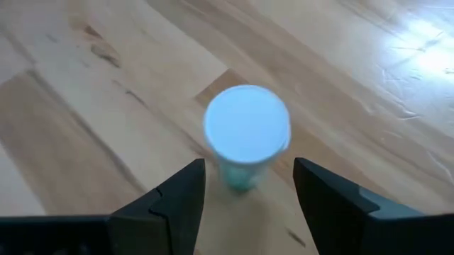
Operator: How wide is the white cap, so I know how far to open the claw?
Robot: about 26 mm
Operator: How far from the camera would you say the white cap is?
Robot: about 70 mm
